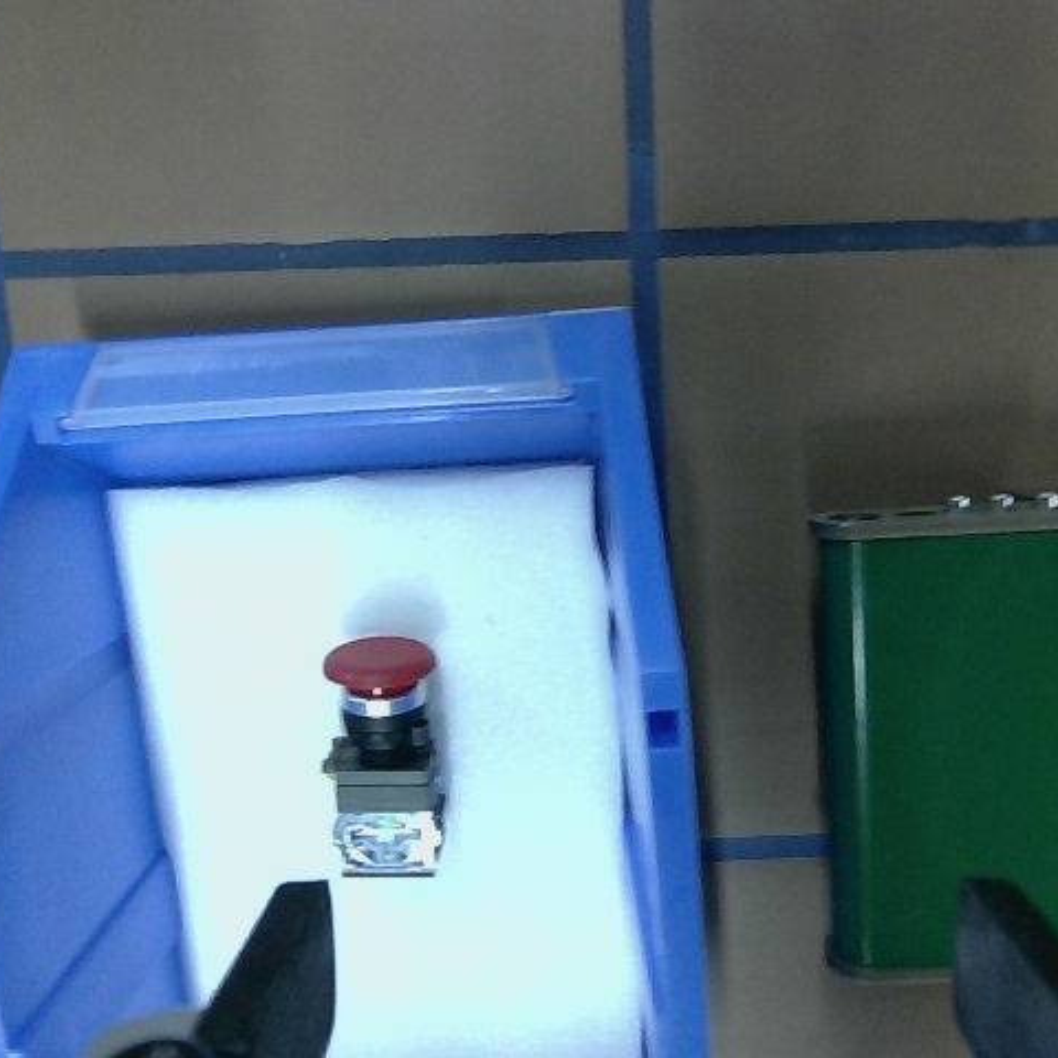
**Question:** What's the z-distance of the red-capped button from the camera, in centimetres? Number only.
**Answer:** 34.7

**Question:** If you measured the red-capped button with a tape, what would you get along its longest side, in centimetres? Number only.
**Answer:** 3.6

